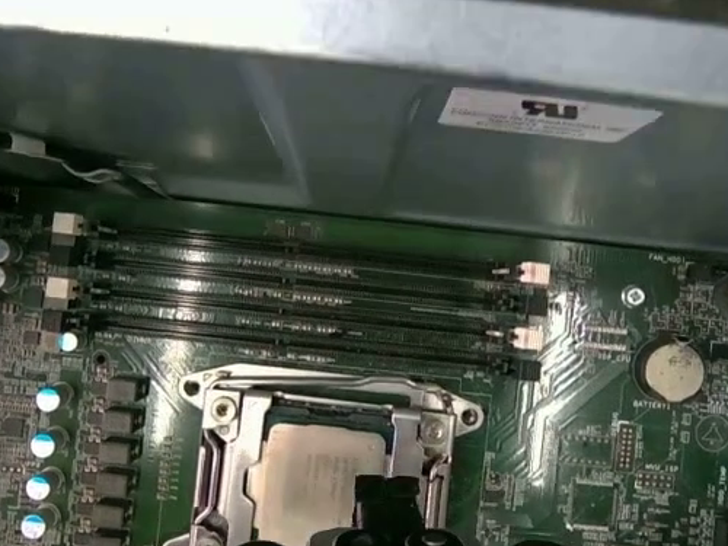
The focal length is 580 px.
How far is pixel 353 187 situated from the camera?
0.503 ft

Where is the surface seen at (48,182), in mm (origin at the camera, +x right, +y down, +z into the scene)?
(-106, -30, 191)

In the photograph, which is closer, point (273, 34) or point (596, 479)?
point (273, 34)

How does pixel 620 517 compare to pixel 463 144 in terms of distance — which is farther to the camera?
pixel 620 517

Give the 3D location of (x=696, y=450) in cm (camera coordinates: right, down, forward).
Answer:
(11.4, 6.1, 19.9)

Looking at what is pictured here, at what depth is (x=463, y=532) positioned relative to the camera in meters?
0.195

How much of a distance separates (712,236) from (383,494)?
0.394 ft

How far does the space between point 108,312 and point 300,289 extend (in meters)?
0.065

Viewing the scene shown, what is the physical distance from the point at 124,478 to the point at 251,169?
0.110 meters

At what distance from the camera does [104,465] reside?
0.622ft

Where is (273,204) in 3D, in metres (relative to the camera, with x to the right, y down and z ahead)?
(-0.031, -0.023, 0.194)

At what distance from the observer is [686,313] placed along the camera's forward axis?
20.1 centimetres

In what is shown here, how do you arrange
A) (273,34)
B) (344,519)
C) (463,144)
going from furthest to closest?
(344,519) > (463,144) > (273,34)

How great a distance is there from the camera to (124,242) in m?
0.191

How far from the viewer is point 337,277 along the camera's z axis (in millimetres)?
194

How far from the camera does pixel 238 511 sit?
0.185 m

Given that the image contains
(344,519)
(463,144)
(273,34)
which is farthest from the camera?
(344,519)

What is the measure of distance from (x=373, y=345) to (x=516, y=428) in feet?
0.184

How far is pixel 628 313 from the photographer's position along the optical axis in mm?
200

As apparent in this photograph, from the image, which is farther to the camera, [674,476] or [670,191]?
[674,476]

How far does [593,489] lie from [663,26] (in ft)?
0.600

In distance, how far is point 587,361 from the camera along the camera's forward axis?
0.198m

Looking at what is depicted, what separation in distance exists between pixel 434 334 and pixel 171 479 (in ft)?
0.332
